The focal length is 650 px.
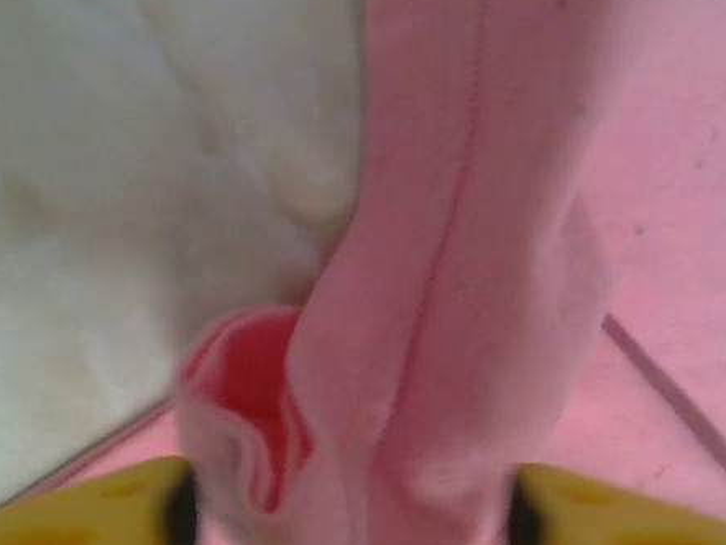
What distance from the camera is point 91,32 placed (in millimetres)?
115

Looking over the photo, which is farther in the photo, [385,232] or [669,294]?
[669,294]

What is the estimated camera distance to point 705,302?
0.181 m

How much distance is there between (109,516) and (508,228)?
98 millimetres

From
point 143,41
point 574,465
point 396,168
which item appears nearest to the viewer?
point 143,41

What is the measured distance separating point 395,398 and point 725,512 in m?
0.133

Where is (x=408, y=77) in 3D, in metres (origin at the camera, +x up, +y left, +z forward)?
(0.042, -0.010, 0.137)

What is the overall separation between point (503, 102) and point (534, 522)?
0.295 feet

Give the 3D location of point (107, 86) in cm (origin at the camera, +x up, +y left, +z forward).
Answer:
(3.5, 4.7, 11.8)

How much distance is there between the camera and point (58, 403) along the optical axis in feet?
0.409

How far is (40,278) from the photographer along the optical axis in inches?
4.70

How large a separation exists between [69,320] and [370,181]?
0.219 feet

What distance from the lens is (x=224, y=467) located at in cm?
11.6

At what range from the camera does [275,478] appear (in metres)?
0.115

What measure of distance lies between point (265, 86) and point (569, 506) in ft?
0.306

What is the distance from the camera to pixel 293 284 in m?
0.138

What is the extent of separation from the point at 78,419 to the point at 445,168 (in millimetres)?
91

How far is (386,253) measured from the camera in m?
0.136

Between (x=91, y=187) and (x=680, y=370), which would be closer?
(x=91, y=187)

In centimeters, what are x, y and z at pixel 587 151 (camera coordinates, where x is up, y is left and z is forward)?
(2.8, -5.2, 15.1)

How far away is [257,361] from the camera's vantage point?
12.6cm

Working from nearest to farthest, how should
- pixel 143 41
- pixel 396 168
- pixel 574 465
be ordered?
1. pixel 143 41
2. pixel 396 168
3. pixel 574 465

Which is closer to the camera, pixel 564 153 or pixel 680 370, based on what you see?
pixel 564 153
